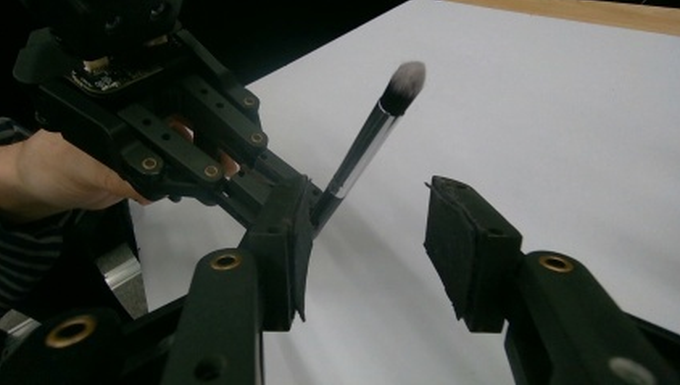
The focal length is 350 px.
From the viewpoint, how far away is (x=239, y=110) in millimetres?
165

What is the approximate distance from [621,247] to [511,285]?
0.171 metres

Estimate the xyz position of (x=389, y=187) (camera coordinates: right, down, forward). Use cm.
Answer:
(3.8, -0.4, 27.2)

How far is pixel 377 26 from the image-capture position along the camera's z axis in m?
0.500

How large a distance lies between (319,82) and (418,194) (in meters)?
0.226

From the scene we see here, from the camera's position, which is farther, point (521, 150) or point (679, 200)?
point (521, 150)

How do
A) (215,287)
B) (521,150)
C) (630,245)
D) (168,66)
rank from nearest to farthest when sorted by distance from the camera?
(215,287), (168,66), (630,245), (521,150)

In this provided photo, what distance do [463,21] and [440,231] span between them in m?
0.439

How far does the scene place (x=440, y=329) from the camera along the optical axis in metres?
0.188

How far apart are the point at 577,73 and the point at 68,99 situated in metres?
0.372

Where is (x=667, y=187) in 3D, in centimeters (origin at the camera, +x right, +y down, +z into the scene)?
(19.9, -0.3, 21.2)

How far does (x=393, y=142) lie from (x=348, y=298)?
0.493 ft

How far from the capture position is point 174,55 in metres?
0.161

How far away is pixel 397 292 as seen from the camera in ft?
0.688

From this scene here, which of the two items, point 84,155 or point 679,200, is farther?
point 679,200

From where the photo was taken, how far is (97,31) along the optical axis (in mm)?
132

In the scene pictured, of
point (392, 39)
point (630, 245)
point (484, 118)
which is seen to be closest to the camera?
point (630, 245)

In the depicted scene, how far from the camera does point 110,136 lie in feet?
0.424

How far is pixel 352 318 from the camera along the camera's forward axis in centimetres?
20.6

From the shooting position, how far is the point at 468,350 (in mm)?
178

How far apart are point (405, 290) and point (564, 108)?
0.206 m

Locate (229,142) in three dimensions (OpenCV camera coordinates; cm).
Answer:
(-5.1, -2.3, 16.2)
